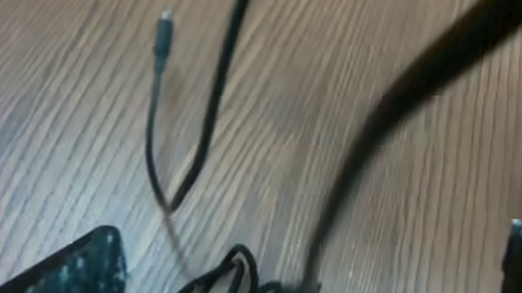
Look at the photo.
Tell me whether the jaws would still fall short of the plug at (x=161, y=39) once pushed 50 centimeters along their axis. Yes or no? no
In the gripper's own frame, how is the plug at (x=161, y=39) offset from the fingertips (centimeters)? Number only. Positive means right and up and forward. [-12.6, -7.5, 29.8]
